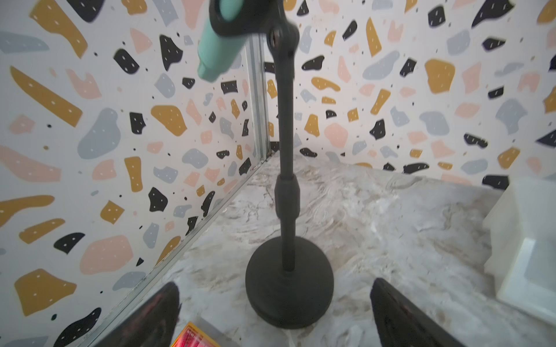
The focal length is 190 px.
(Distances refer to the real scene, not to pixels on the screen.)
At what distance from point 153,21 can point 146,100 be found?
10.1 cm

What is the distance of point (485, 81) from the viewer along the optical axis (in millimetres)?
331

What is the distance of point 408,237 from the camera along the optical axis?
0.30m

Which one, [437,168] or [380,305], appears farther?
[437,168]

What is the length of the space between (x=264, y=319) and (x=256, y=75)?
46.0 cm

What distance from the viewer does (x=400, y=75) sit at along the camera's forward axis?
0.37 m

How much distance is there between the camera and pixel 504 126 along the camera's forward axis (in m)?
0.35

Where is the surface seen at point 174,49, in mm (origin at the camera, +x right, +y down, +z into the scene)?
(-157, -195, 303)

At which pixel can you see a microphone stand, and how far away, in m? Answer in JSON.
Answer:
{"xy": [289, 285], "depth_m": 0.235}

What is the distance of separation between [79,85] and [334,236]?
0.37 meters

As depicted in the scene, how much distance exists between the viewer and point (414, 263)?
26.6cm

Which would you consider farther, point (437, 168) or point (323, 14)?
point (437, 168)

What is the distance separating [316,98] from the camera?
0.46m

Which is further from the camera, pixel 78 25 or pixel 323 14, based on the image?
pixel 323 14

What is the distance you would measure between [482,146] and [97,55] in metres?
0.63

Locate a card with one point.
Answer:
[193, 336]

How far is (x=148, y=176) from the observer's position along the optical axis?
1.000 feet

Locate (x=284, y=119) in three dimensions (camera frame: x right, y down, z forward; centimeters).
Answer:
(0.8, -4.5, 14.7)

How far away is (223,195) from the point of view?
1.561 feet
